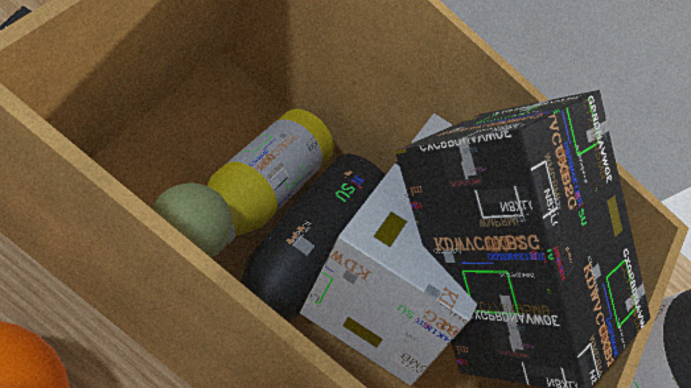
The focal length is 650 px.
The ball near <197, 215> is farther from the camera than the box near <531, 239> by 66 millimetres.
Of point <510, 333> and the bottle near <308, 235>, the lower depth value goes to point <510, 333>.
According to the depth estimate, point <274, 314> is 248 millimetres from the camera.
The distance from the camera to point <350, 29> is 394 millimetres.
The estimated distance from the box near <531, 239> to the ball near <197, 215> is 166 millimetres.
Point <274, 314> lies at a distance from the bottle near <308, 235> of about 150 millimetres.
